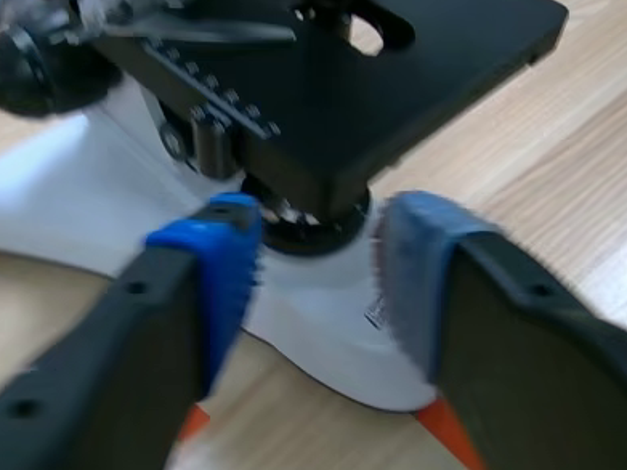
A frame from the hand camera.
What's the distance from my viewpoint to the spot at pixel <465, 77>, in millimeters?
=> 211 mm
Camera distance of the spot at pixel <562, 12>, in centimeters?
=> 24 cm
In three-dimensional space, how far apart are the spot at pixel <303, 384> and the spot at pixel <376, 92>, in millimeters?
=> 184 mm
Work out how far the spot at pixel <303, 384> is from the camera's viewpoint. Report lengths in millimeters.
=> 335 mm
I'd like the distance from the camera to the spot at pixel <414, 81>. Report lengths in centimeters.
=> 21 cm
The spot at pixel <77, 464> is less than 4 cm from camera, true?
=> No
